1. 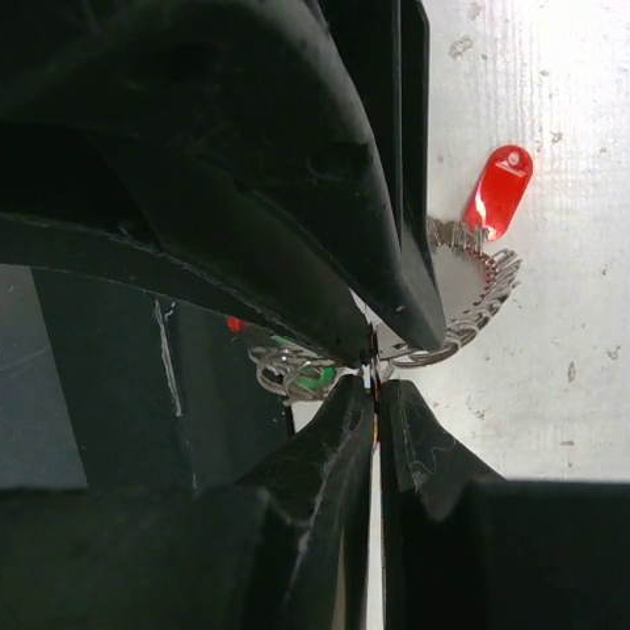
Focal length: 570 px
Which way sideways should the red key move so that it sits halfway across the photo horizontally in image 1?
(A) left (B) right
A
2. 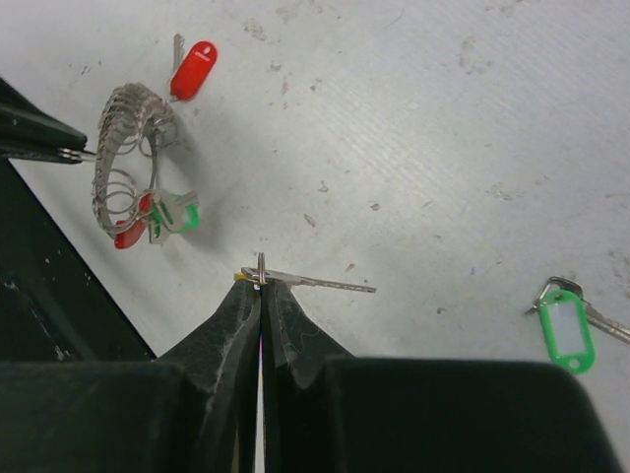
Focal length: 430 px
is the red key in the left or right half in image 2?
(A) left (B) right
A
